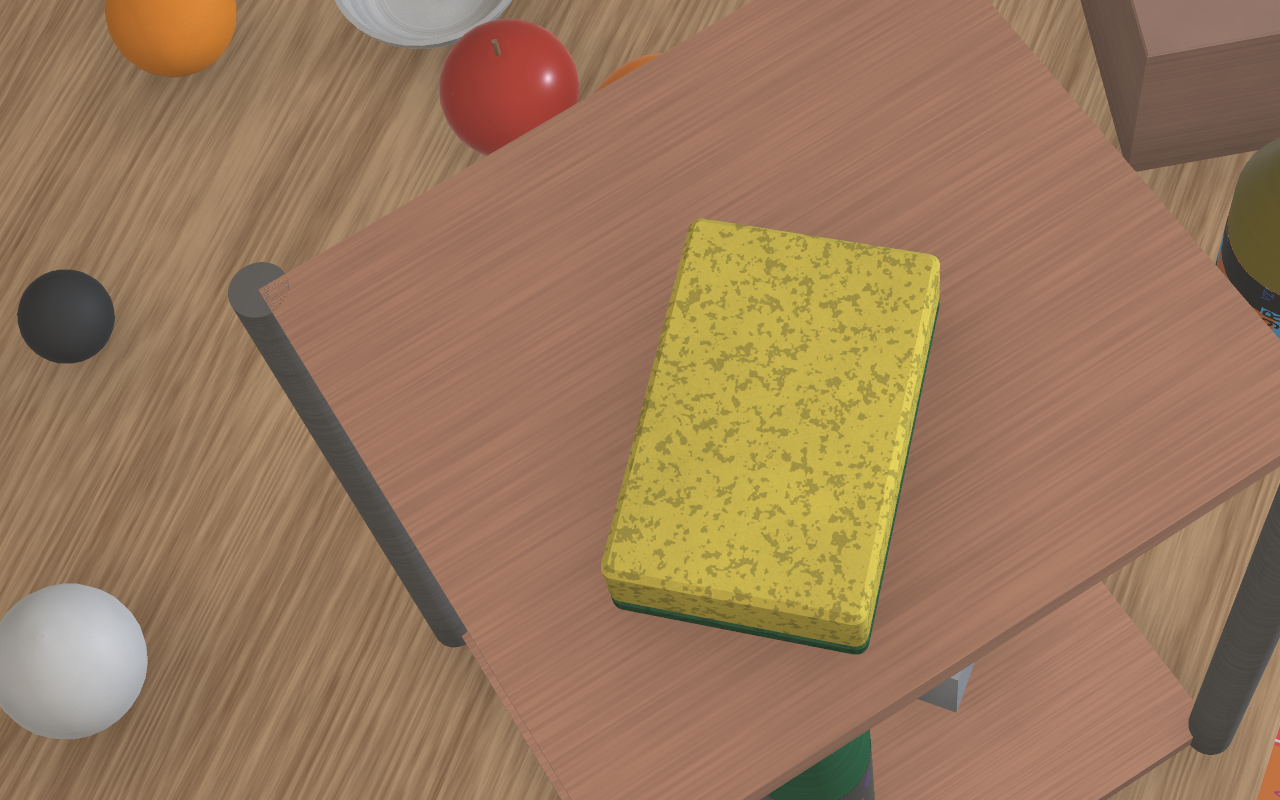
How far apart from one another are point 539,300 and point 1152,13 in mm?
386

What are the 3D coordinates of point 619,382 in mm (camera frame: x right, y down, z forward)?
(-6, -5, 640)

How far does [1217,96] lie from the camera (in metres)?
0.953

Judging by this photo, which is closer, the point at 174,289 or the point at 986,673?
the point at 986,673

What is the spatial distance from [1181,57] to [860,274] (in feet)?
1.190

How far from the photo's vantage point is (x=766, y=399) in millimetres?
602

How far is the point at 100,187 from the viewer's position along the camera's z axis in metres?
1.062

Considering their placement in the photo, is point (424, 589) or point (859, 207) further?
point (424, 589)

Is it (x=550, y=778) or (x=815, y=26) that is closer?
(x=815, y=26)

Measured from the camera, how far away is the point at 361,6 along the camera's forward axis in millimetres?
1076

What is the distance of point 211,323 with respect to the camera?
102.5 cm

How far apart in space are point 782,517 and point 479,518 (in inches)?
3.62

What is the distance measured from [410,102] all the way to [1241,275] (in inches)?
16.08

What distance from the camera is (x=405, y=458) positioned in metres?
0.638

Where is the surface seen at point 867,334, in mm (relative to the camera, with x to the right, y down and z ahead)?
(62, -18, 607)

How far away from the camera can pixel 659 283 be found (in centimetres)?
65.2

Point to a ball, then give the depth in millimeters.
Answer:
(66, 316), 989 millimeters

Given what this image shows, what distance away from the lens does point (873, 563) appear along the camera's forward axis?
58.0 centimetres
